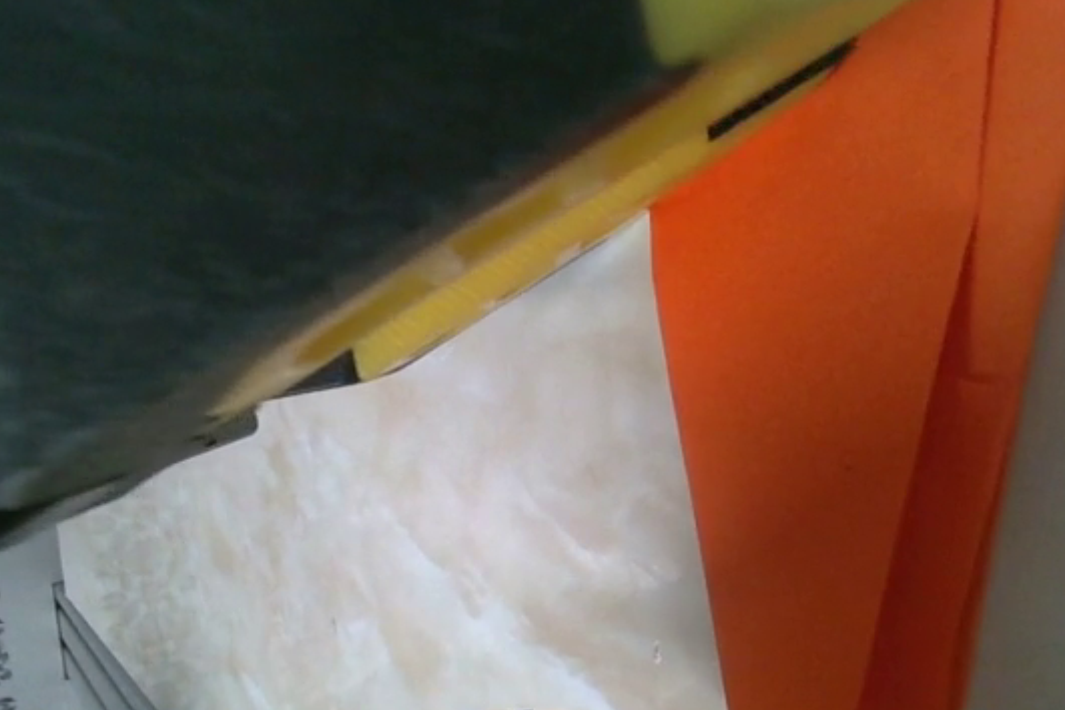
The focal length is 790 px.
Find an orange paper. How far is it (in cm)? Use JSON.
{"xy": [853, 267], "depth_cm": 8.0}
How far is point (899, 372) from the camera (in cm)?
7.8
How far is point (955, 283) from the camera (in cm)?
7.3
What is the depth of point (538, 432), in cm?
12.4
